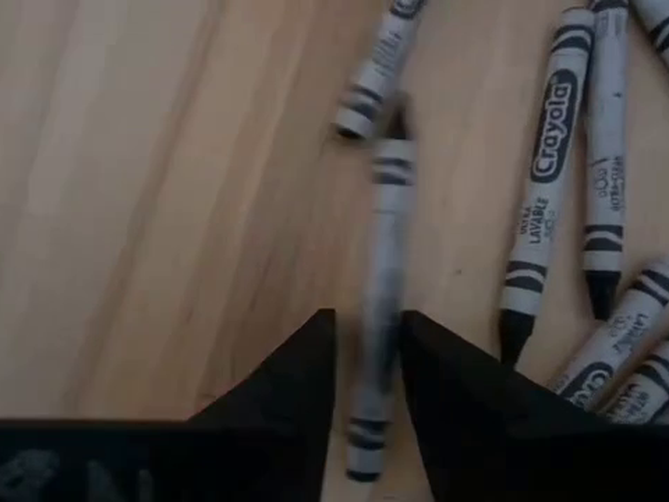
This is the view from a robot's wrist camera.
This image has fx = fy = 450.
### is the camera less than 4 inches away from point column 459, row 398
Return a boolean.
true

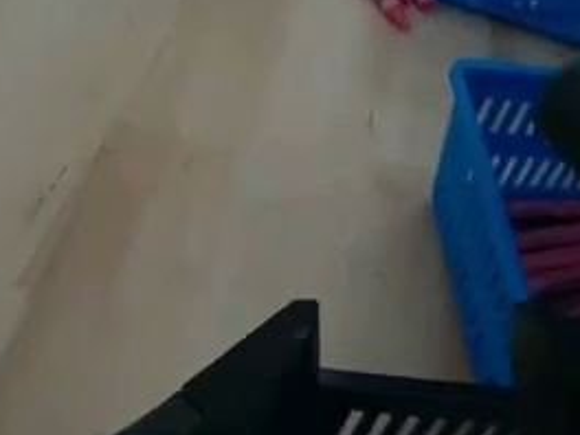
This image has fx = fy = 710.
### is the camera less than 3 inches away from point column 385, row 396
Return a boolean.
false

